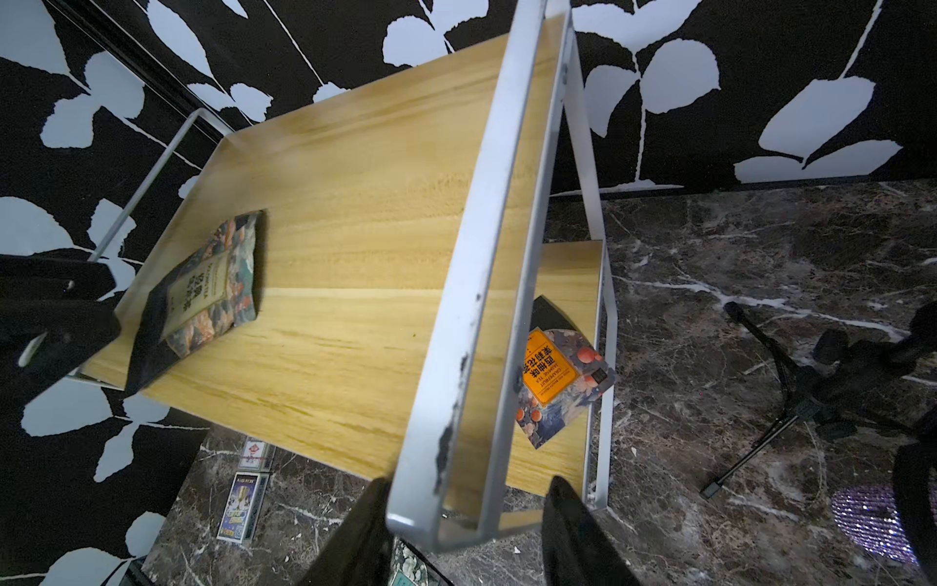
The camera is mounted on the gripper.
The separation between the fingertips and the small black tripod at pixel column 837, row 393 measures 0.31 m.
